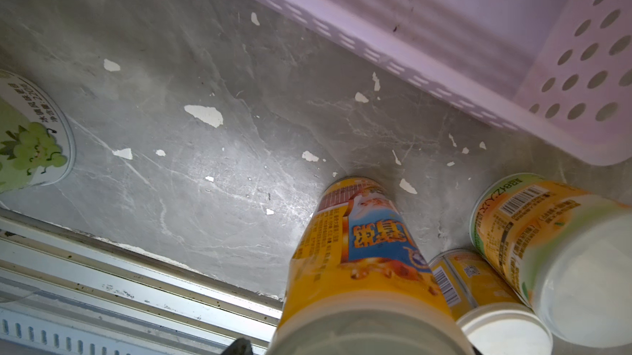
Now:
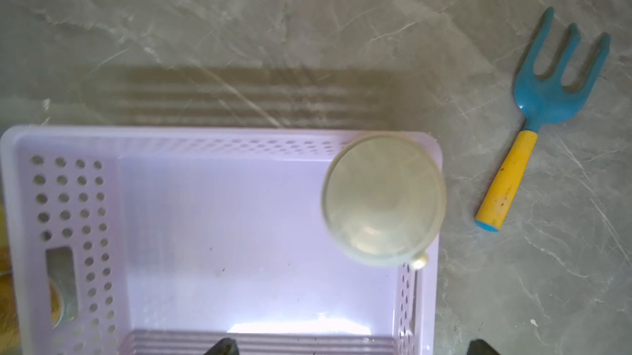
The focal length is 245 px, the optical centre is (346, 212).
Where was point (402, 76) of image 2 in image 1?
out of view
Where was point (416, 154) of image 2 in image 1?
moved
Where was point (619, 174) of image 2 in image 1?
out of view
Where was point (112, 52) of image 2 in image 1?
out of view
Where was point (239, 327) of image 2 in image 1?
out of view
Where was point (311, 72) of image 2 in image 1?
out of view
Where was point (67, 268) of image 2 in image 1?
out of view
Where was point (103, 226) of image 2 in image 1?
out of view
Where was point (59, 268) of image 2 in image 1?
out of view
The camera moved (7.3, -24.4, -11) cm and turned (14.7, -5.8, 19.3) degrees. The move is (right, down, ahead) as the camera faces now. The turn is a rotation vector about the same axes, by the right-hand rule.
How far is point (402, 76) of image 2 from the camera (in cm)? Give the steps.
Same point in image 1: out of view, so can't triangulate
Depth by eye ≈ 25.7 cm
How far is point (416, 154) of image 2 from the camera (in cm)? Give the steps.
Same point in image 1: it moved, so can't triangulate
Depth by eye ≈ 12.1 cm
